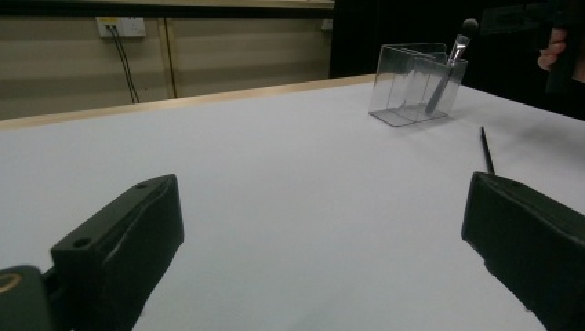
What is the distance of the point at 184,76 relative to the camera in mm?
1465

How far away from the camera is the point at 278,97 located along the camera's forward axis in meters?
0.49

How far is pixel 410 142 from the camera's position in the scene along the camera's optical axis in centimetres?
38.1

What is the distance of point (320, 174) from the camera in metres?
0.30

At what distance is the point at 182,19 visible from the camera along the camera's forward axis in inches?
53.03

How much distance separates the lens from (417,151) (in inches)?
14.28

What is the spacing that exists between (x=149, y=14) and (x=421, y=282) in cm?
106.8

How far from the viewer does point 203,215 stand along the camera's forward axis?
24.0 centimetres

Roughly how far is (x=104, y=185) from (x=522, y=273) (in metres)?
0.29

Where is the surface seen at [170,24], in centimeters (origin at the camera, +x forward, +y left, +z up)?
(132.2, 54.0, 62.9)

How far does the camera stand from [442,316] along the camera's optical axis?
0.18 m

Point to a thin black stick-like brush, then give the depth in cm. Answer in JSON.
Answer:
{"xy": [484, 148], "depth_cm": 37.6}

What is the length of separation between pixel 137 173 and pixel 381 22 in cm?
131.2

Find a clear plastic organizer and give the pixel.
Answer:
(411, 88)

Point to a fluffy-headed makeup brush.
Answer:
(450,57)

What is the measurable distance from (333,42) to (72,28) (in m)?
1.09

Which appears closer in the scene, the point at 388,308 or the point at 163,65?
the point at 388,308

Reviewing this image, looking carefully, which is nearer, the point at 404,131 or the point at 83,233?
the point at 83,233

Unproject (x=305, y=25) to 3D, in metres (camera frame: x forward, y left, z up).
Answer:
(1.714, -0.081, 0.805)

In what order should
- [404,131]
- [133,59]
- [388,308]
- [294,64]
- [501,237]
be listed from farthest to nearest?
1. [294,64]
2. [133,59]
3. [404,131]
4. [388,308]
5. [501,237]
